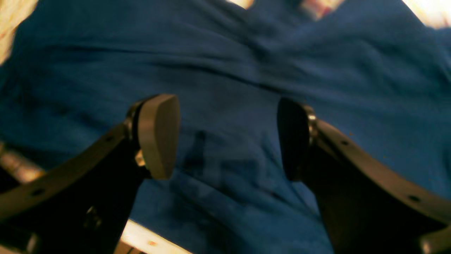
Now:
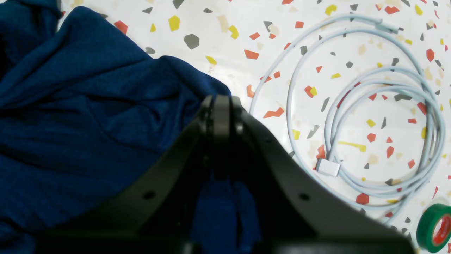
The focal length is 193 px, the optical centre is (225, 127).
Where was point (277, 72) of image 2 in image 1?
out of view
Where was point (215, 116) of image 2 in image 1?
moved
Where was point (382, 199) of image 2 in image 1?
out of view
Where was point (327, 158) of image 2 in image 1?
out of view
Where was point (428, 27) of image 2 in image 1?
out of view
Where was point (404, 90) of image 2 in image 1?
out of view
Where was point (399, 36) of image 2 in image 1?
out of view
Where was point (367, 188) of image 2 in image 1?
out of view
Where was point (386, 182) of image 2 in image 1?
out of view
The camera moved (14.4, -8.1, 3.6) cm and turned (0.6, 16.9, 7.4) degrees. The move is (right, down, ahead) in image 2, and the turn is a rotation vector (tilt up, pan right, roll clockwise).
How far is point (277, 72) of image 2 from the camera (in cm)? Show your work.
Match in image 1: out of view, so can't triangulate
Depth by eye ≈ 18.7 cm
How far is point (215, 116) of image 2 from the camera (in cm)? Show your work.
Match in image 1: it moved, so can't triangulate
Depth by eye ≈ 9.6 cm
